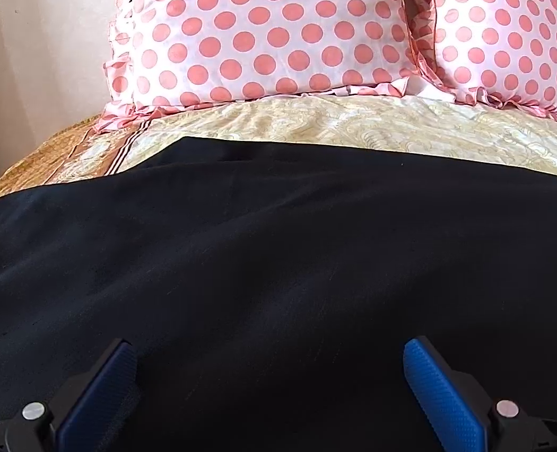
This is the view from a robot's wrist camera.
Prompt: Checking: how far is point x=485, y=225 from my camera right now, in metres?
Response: Roughly 0.153m

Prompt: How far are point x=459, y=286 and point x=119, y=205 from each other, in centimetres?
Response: Roughly 18.7cm

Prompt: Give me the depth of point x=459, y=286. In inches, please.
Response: Roughly 4.9in

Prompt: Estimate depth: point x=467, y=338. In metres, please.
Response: Roughly 0.107m

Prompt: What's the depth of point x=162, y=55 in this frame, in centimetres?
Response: Roughly 36.9cm

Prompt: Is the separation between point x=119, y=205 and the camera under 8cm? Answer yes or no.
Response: No

